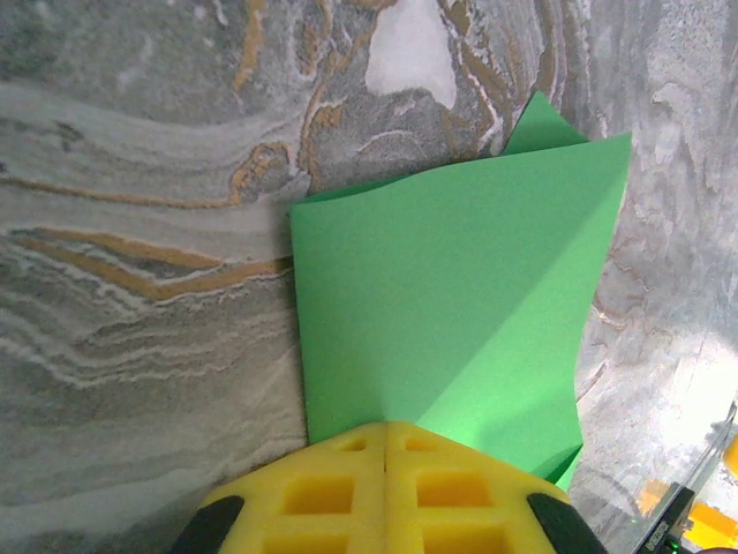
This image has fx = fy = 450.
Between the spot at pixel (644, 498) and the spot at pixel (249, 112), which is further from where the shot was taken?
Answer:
the spot at pixel (644, 498)
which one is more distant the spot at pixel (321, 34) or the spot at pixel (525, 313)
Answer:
the spot at pixel (525, 313)
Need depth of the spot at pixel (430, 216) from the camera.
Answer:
around 8cm
